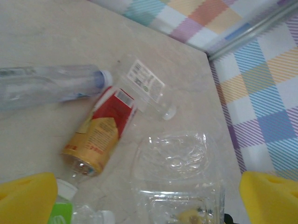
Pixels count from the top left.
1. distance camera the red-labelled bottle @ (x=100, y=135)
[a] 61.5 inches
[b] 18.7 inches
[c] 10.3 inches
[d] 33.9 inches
c
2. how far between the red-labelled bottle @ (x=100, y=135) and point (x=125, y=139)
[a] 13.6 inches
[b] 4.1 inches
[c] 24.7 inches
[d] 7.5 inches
b
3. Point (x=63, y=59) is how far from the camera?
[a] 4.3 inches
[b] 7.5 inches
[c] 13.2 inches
c
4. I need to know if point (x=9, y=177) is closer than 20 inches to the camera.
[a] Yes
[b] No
a
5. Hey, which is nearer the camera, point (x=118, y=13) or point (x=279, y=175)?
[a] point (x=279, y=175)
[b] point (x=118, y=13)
b
